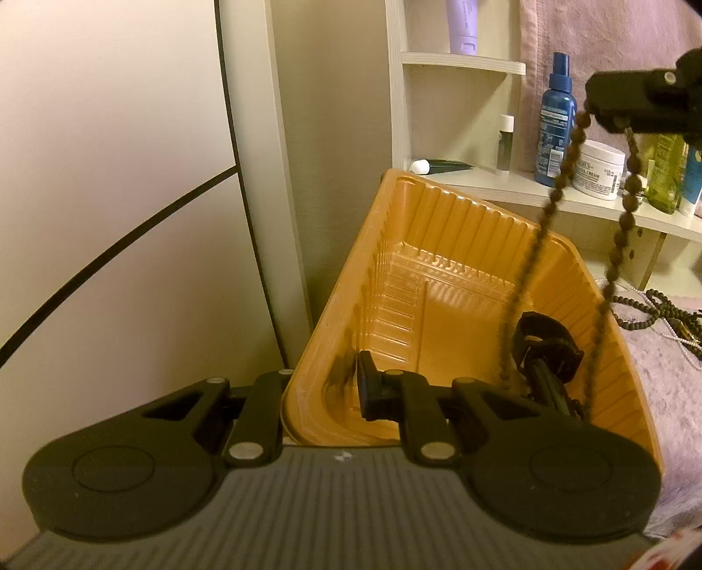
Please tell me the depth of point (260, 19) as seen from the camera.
It's 11.5in away.
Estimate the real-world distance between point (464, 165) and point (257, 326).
I get 15.1in.
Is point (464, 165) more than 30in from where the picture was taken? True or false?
false
